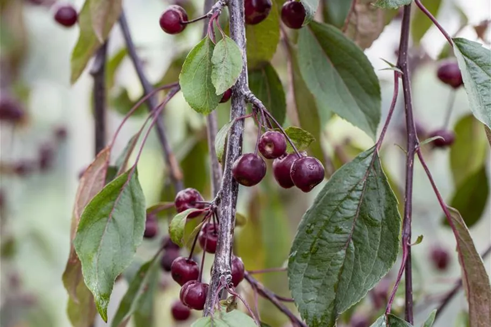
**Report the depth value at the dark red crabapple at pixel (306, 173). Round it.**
Approximately 36 centimetres.

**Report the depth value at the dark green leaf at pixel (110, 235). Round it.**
Approximately 41 centimetres.

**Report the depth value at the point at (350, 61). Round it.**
Approximately 45 centimetres.

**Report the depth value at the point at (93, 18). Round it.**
Approximately 49 centimetres.

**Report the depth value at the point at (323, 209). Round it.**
Approximately 40 centimetres.

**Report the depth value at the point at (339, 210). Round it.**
Approximately 40 centimetres.

